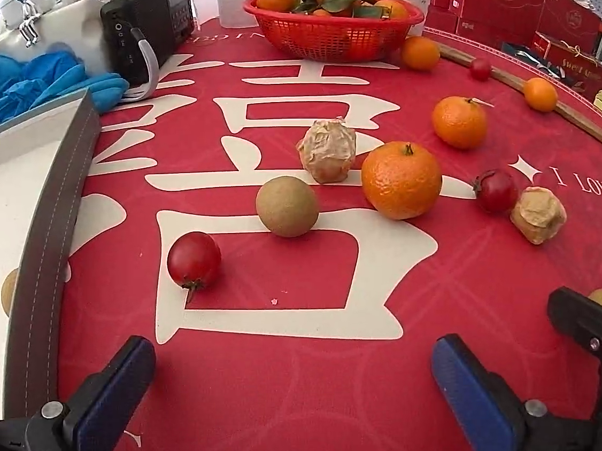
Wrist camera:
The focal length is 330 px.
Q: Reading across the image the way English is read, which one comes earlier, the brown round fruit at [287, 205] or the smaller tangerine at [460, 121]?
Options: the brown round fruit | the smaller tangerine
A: the brown round fruit
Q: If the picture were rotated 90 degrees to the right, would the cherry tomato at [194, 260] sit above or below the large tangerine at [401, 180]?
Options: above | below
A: above
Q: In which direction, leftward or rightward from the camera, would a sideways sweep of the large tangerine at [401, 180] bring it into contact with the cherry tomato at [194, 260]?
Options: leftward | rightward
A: leftward
